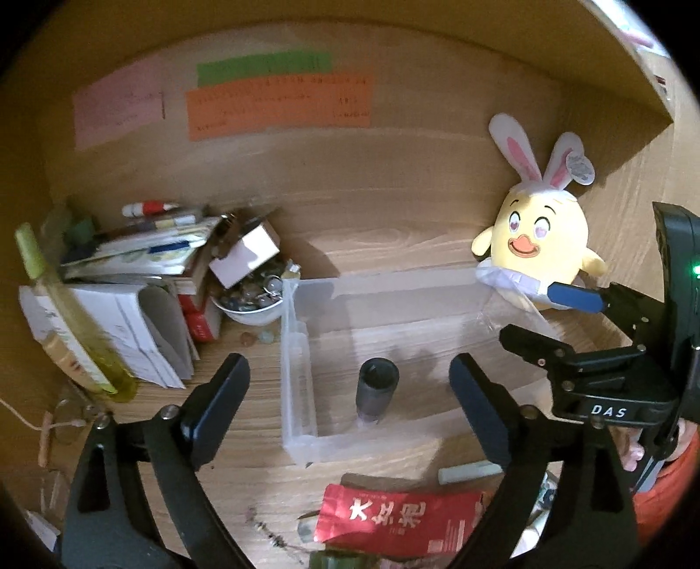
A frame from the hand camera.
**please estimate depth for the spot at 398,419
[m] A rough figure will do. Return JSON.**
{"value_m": 0.23}

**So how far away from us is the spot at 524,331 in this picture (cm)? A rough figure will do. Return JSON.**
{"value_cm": 14}

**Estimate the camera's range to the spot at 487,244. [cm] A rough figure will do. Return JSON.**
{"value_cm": 38}

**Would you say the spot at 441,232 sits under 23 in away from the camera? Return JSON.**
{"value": true}

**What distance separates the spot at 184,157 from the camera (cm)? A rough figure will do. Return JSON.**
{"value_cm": 24}

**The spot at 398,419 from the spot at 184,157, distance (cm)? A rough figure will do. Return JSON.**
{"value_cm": 36}

